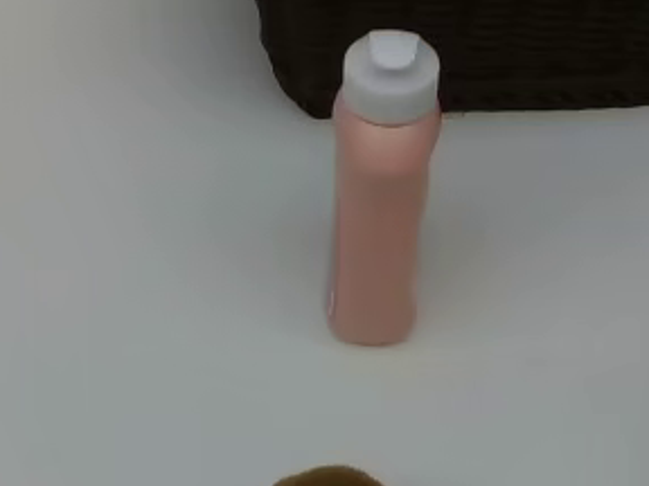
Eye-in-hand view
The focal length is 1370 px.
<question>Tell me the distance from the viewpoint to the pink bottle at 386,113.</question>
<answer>That's 0.387 m.</answer>
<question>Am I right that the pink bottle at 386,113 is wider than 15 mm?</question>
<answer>Yes.</answer>
